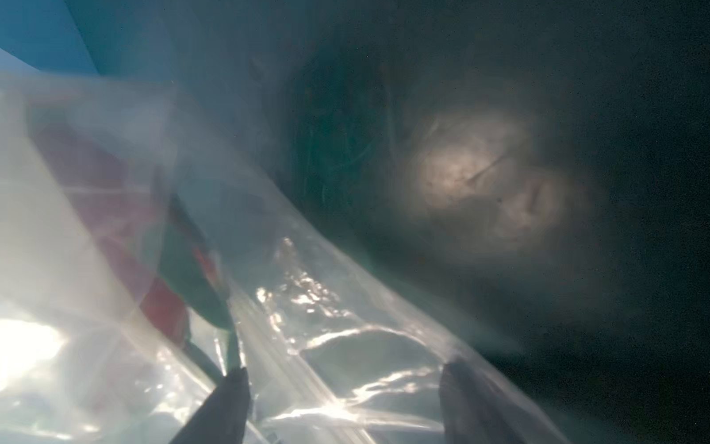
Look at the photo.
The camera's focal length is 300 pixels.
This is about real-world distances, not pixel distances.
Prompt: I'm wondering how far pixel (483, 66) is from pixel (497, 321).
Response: Around 5.6 centimetres.

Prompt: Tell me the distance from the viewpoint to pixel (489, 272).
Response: Around 7.4 centimetres.

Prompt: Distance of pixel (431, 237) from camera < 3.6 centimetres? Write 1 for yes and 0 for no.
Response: 0

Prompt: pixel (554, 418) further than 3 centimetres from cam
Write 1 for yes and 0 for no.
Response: 1

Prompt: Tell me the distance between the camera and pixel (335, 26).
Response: Around 7.5 centimetres.

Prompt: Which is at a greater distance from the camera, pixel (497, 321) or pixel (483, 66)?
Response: Pixel (497, 321).

